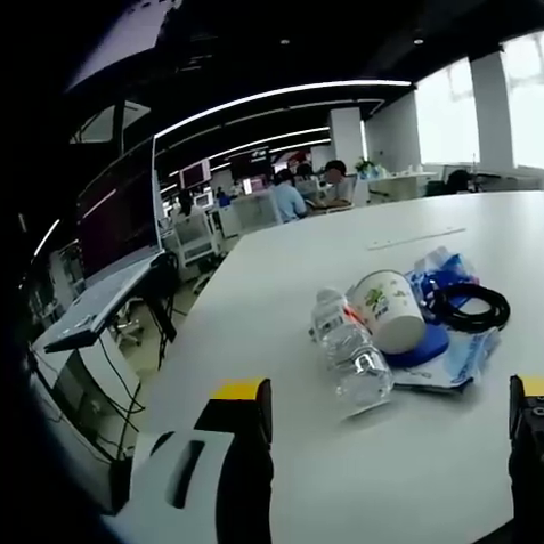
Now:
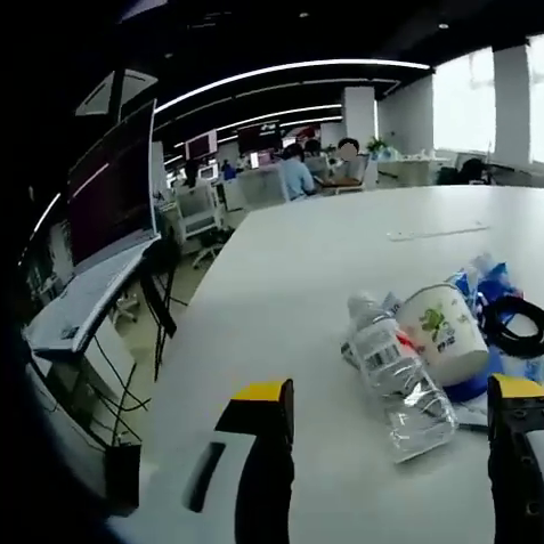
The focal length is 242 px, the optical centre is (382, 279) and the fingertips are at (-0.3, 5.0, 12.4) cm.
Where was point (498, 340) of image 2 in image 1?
[449, 319]
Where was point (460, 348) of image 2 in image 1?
[391, 315]
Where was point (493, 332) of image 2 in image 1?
[443, 313]
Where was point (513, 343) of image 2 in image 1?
[462, 321]
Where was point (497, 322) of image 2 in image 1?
[447, 303]
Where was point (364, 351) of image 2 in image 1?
[319, 324]
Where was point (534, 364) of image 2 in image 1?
[480, 337]
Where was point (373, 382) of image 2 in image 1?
[327, 352]
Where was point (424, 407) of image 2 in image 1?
[367, 369]
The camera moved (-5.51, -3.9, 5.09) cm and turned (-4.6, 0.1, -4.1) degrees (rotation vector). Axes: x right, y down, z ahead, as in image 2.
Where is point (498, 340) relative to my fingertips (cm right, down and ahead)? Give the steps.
Same point in image 1: (449, 319)
Lens distortion: too large to triangulate
Depth by eye ≈ 24.8 cm
Right of the camera ≈ 13.3 cm
Down from the camera ≈ 7.0 cm
From the fingertips = (right, down, depth) − fingertips = (13.3, 7.0, 24.8) − (-0.3, 5.0, 12.4) = (13.6, 2.0, 12.4) cm
If I closed now, would that point be between the fingertips? no
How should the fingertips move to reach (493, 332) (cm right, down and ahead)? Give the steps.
Same point in image 1: (443, 313)
Lens distortion: too large to triangulate
Depth by eye ≈ 25.6 cm
Right of the camera ≈ 12.9 cm
Down from the camera ≈ 6.2 cm
From the fingertips = (right, down, depth) − fingertips = (12.9, 6.2, 25.6) − (-0.3, 5.0, 12.4) = (13.2, 1.2, 13.2) cm
If I closed now, would that point be between the fingertips? no
